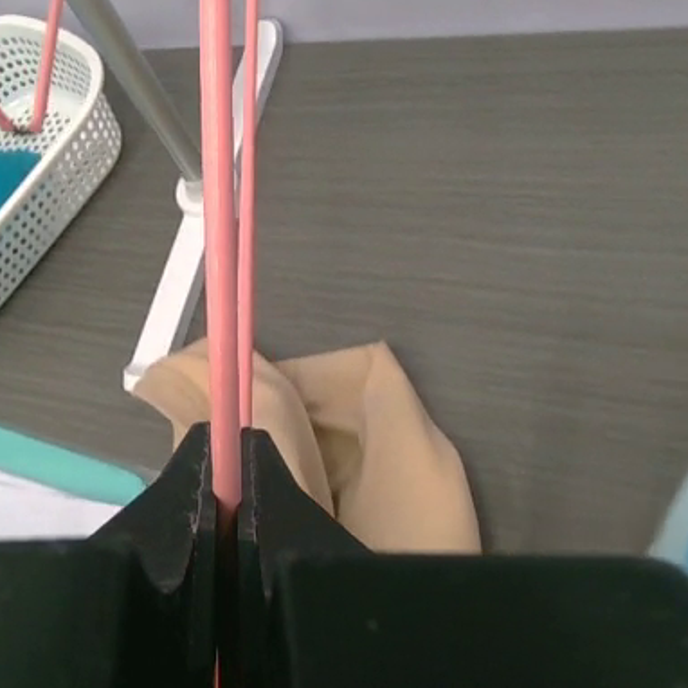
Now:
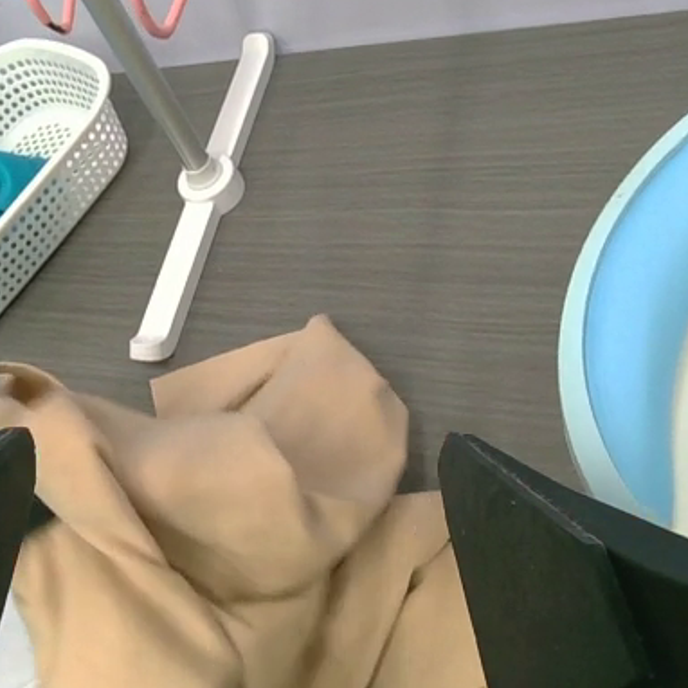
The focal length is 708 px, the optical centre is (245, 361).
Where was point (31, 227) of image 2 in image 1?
[18, 235]
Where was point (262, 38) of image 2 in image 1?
[270, 26]
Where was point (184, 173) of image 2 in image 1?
[182, 182]
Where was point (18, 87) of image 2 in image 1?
[3, 66]
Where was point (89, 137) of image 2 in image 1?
[80, 137]
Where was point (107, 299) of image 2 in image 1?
[99, 315]
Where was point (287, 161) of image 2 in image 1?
[295, 170]
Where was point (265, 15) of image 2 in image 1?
[275, 1]
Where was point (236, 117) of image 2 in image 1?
[241, 118]
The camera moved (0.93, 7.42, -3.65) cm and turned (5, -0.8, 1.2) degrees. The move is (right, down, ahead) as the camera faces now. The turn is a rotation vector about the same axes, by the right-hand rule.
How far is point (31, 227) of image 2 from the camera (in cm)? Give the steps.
Same point in image 1: (18, 235)
Lens distortion: small
Without the rotation = (18, 235) rotated by (-5, 0.8, -1.2) degrees = (29, 303)
Disparity in y = 303 - 227 = 76 px
Pixels from centre = 303 - 361 = -58 px
Depth = (focal length * move down - pixels from centre * move ahead) / disparity = (708 * 7.42 - (-58) * (-3.65)) / 76 = (5253.36 - 211.7) / 76 = 5041.66 / 76 = 66.3 cm
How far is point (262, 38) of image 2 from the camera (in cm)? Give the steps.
Same point in image 1: (270, 26)
Lens distortion: small
Without the rotation = (270, 26) rotated by (-5, 0.8, -1.2) degrees = (273, 98)
Disparity in y = 98 - 38 = 60 px
Pixels from centre = 98 - 361 = -263 px
Depth = (focal length * move down - pixels from centre * move ahead) / disparity = (708 * 7.42 - (-263) * (-3.65)) / 60 = (5253.36 - 959.95) / 60 = 4293.41 / 60 = 71.6 cm
